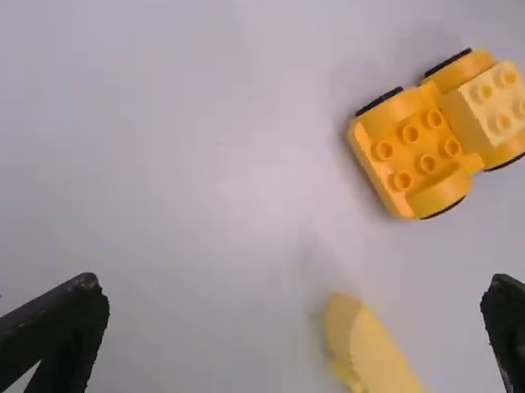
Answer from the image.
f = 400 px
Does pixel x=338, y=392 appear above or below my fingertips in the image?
Pixel x=338, y=392 appears below the fingertips in the image.
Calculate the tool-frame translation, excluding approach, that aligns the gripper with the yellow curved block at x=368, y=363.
Go 31 mm to the right and 75 mm down.
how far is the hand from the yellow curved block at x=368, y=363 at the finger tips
Something like 90 mm.
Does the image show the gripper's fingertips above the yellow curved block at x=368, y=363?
Yes.
